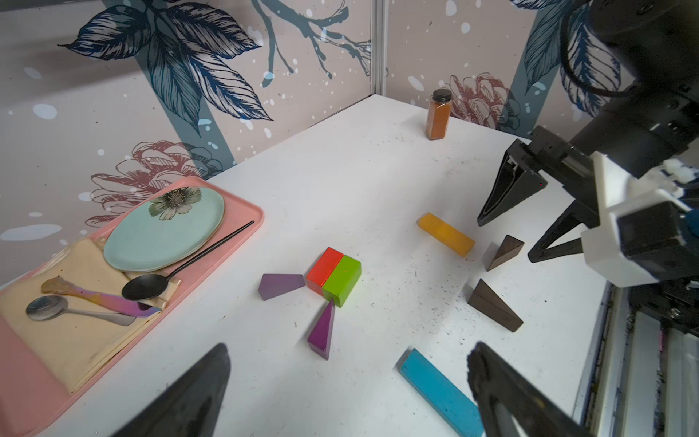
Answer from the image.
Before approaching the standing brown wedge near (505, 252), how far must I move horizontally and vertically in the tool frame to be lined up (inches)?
9.1 inches to the right, 4.8 inches down
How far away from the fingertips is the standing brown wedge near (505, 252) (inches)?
13.9 inches
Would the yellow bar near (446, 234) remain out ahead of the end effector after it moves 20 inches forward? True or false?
false
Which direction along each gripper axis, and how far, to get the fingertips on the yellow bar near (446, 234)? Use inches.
6.5 inches to the right, 4.9 inches down, 11.4 inches forward
